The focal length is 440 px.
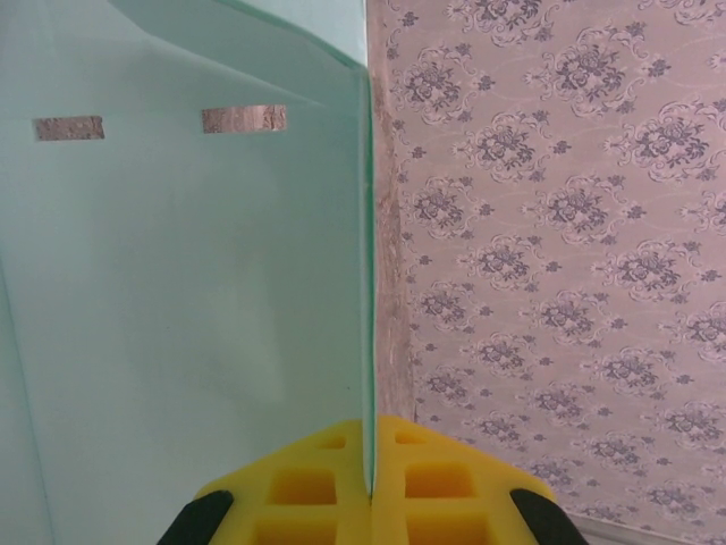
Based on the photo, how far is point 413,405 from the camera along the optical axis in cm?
53.2

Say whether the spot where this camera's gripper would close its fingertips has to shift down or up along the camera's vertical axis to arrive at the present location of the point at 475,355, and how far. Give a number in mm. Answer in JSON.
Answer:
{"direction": "down", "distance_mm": 62}

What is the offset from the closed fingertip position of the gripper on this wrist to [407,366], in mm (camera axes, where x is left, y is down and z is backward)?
(-47, 69, -404)

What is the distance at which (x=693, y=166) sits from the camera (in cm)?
35.8

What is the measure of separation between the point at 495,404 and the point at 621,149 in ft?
1.051

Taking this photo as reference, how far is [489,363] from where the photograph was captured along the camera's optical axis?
517 mm

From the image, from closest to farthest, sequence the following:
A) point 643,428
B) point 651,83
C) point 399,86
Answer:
point 651,83, point 399,86, point 643,428

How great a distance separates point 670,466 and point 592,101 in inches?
16.14

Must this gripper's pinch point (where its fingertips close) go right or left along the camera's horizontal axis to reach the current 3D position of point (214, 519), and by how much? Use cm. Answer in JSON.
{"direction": "left", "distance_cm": 2.1}

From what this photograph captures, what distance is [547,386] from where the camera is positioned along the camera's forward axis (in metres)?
0.502

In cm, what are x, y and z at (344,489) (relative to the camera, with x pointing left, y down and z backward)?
(0.3, 3.2, -6.5)

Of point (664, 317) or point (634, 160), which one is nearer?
point (634, 160)

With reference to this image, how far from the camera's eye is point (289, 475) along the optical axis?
7.2 cm

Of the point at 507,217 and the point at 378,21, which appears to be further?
the point at 507,217

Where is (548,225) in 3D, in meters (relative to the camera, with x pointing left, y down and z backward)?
(-0.175, -0.045, -0.421)

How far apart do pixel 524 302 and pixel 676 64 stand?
24.1cm

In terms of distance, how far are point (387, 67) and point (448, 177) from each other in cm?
11.7

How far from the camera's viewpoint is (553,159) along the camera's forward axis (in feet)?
1.292

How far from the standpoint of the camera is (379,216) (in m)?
0.388

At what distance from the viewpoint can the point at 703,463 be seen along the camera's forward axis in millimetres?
475

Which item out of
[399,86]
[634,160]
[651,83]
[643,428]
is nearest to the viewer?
[651,83]

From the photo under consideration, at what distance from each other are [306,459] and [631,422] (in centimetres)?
52.9

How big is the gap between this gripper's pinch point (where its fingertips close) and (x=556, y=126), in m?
0.369

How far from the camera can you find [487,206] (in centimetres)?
43.4

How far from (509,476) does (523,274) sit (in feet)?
1.348

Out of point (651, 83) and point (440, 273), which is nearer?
point (651, 83)

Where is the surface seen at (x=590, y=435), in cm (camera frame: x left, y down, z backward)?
(-26.2, 18.9, -51.1)
